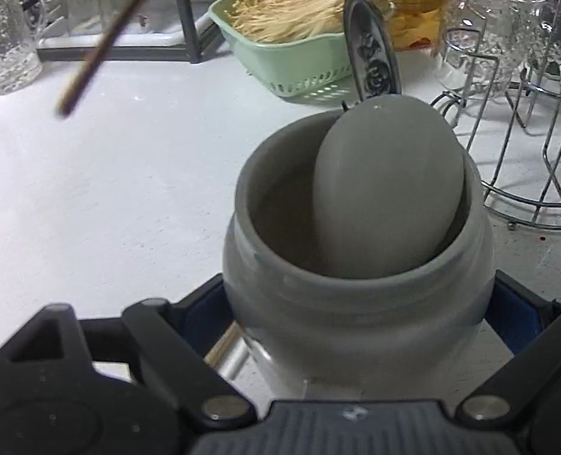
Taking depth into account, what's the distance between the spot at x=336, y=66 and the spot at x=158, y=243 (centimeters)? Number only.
19.3
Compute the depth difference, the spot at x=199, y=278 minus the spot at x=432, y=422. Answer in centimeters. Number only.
19.7
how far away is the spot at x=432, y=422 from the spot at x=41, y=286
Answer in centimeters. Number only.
27.2
